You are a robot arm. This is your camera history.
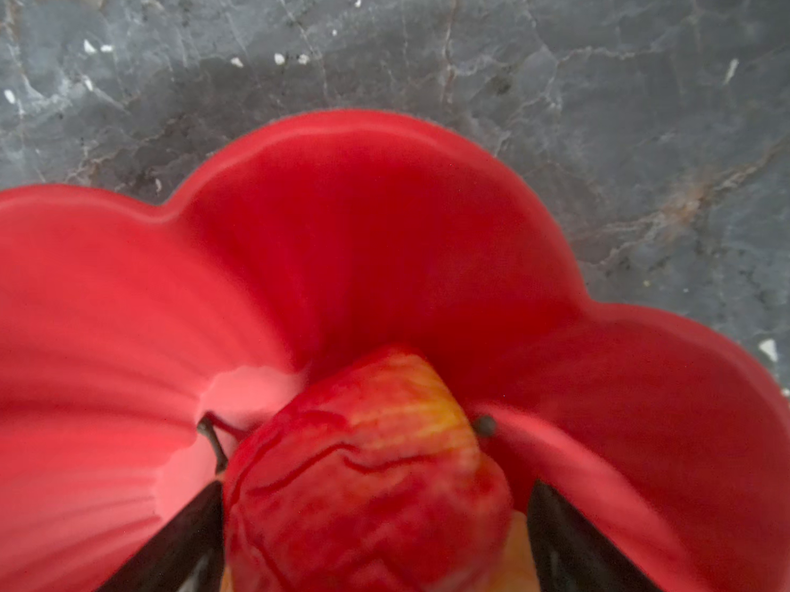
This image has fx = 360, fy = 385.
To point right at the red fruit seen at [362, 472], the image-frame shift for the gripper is up.
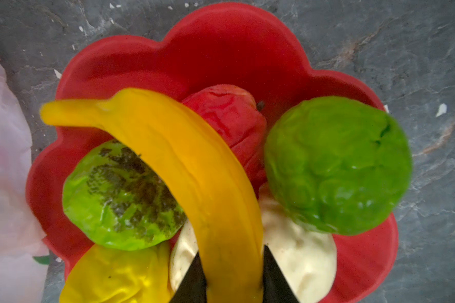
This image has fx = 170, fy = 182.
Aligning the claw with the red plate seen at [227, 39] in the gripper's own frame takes 0.4 centimeters left and 9.8 centimeters up.
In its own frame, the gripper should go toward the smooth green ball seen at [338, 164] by 4.4 centimeters right and 5.1 centimeters up.
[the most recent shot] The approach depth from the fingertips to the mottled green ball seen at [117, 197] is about 1.4 centimeters.
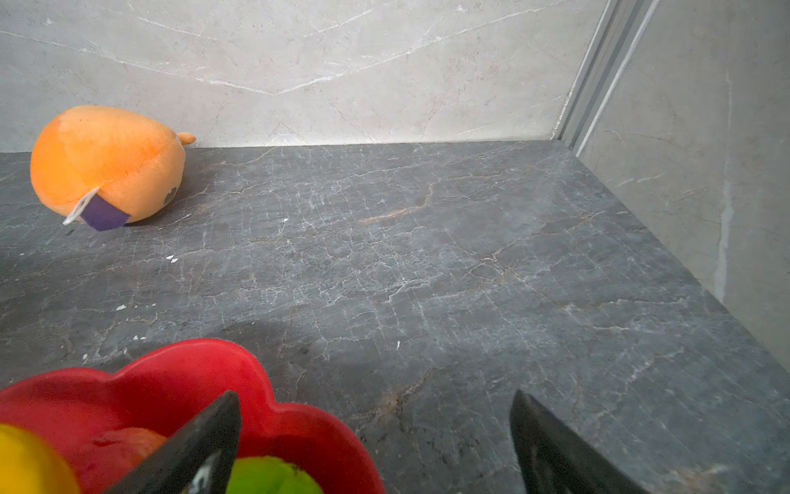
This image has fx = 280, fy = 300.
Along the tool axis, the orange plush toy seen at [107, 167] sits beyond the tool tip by 18.1 centimeters.
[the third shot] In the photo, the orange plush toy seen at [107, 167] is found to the left of the gripper.
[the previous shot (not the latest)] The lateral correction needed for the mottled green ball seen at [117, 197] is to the left.
